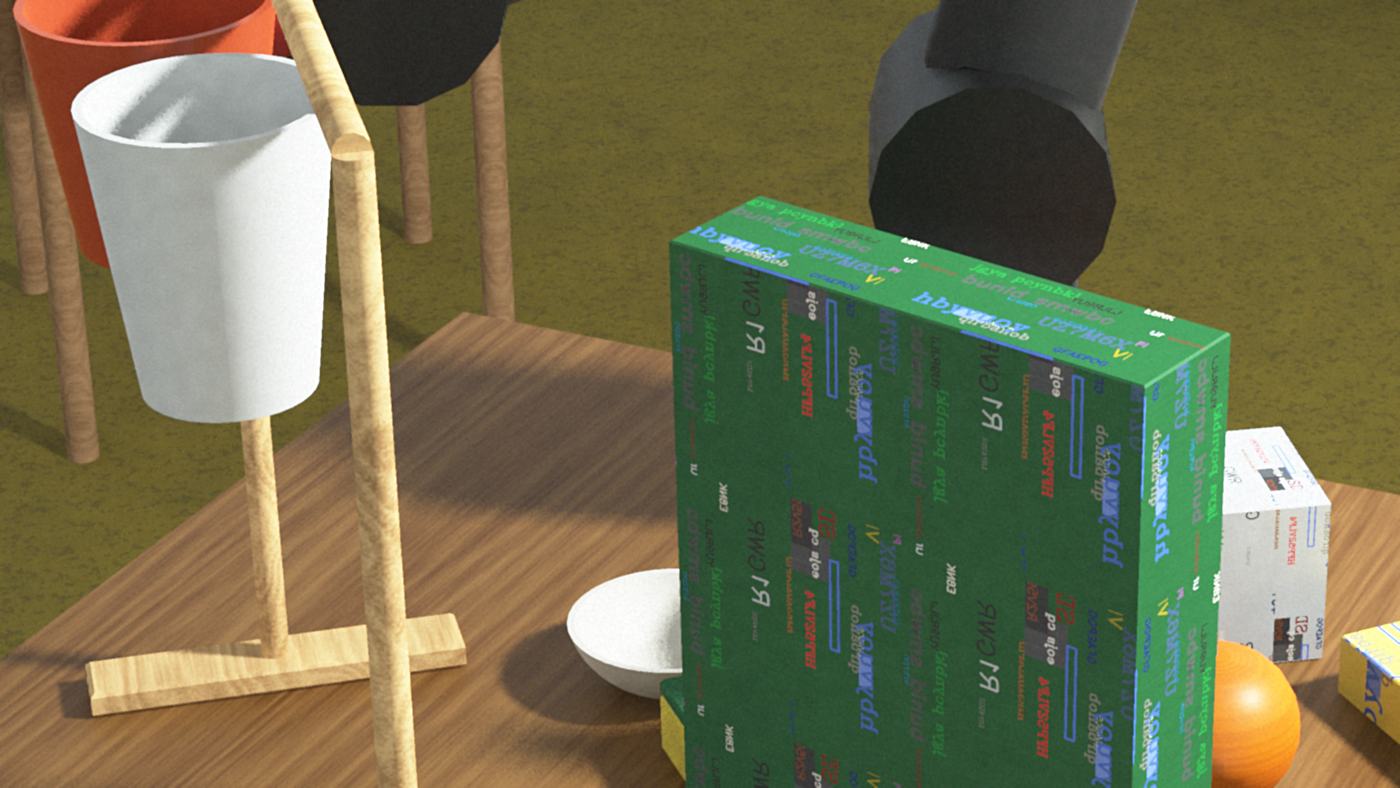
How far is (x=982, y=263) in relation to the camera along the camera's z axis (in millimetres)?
1261

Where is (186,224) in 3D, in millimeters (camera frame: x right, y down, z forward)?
(-154, -51, 1084)

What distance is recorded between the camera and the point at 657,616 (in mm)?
1574

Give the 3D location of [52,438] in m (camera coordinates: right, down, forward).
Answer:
(-0.577, 0.040, 3.227)

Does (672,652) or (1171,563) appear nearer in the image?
(1171,563)

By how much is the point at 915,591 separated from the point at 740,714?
11.3 cm

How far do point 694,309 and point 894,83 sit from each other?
33.9cm

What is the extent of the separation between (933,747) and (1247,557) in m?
0.278

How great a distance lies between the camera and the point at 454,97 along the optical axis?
12.990ft

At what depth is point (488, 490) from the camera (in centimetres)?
170.9

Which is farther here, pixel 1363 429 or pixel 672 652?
pixel 1363 429

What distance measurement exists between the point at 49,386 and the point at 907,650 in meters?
2.151

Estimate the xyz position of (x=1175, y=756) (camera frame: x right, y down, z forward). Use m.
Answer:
(0.165, 0.126, 1.255)

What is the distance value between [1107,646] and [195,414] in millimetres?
320

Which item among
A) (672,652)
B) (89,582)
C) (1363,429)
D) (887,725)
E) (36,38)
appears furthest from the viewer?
(1363,429)

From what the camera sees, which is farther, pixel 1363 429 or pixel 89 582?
pixel 1363 429

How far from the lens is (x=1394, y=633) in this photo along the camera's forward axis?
4.955 feet

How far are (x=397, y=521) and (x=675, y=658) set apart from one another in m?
0.492

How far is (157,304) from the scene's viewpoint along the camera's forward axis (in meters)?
1.103

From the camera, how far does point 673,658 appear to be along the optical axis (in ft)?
5.099

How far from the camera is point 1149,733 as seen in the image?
1236 millimetres

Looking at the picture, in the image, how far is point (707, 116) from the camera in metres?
3.890

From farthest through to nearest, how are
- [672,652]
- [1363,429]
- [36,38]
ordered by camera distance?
[1363,429]
[672,652]
[36,38]
